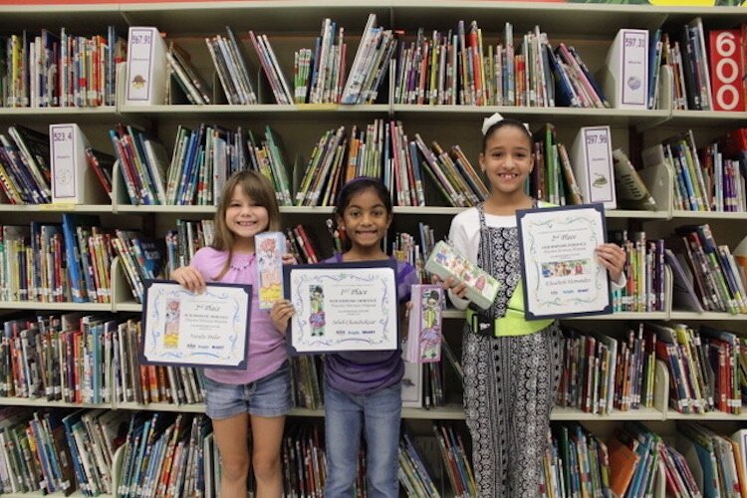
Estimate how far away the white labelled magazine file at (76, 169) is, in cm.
190.4
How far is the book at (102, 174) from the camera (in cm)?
196.8
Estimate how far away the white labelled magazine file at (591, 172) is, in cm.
184.6
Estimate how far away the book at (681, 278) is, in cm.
191.4
